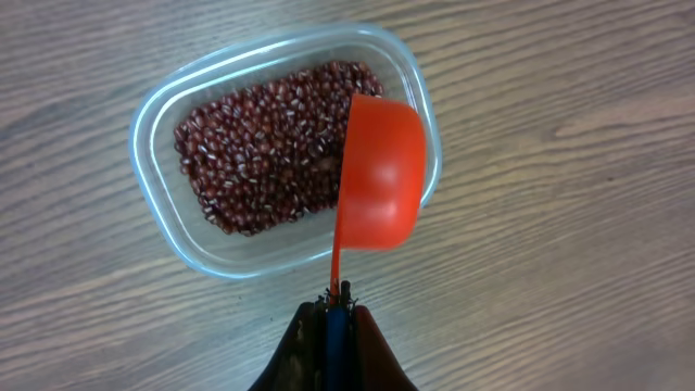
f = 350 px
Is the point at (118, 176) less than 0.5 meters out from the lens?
yes

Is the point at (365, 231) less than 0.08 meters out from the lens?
no

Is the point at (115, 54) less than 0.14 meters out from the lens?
no

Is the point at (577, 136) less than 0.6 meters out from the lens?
yes

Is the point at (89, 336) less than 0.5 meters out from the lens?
yes

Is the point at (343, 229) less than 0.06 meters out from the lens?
no

